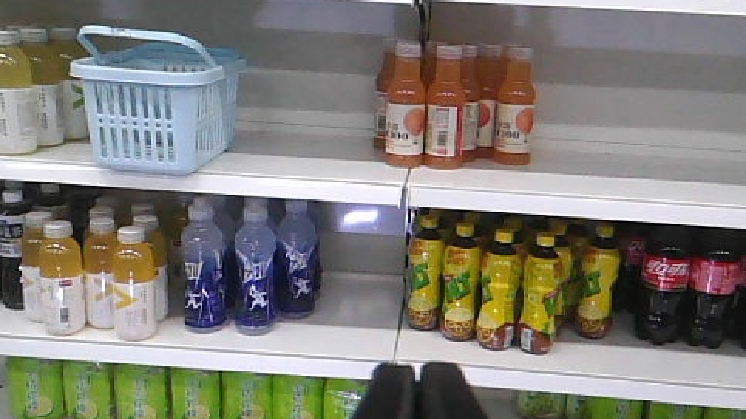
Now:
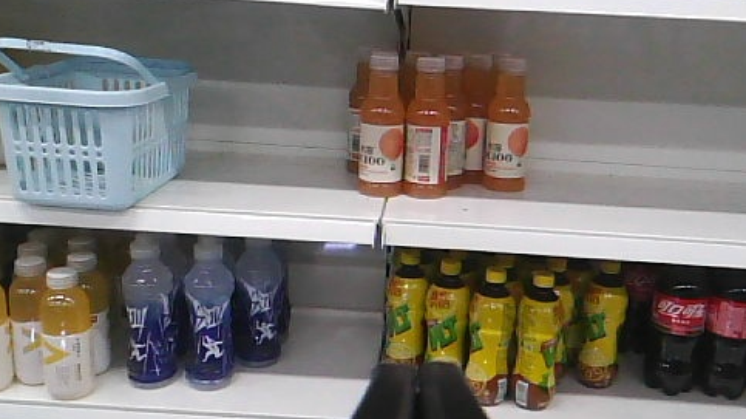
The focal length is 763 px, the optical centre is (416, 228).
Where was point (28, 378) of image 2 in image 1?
[99, 322]
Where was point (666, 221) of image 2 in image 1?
[652, 188]
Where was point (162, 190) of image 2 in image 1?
[218, 160]
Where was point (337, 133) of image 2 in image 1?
[365, 114]
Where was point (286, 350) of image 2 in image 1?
[319, 305]
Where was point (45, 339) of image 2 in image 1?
[116, 287]
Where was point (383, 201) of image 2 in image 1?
[407, 171]
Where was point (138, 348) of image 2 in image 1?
[194, 297]
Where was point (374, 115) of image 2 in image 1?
[399, 96]
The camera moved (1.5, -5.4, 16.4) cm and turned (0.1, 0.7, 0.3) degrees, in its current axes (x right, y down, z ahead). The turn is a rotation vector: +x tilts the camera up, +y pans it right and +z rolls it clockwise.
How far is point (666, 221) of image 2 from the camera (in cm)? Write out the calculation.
In image 1: (652, 188)
Lens distortion: small
Corrected for the turn = (652, 188) rotated by (-0.1, -0.7, -0.3) degrees = (642, 188)
Parallax in y = 188 - 221 = -33 px
Pixels from centre = 188 - 228 = -40 px
Depth = (focal length * move down - pixels from centre * move ahead) / parallax = (763 * (-5.4) - (-40) * 16.4) / (-33) = (-4120.2 - (-656)) / (-33) = -3464.2 / (-33) = 105.0 cm
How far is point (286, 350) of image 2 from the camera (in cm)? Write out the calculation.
In image 1: (319, 305)
Lens distortion: small
Corrected for the turn = (319, 305) rotated by (-0.1, -0.7, -0.3) degrees = (310, 307)
Parallax in y = 307 - 350 = -43 px
Pixels from centre = 307 - 228 = 79 px
Depth = (focal length * move down - pixels from centre * move ahead) / parallax = (763 * (-5.4) - 79 * 16.4) / (-43) = (-4120.2 - 1295.6) / (-43) = -5415.8 / (-43) = 125.9 cm
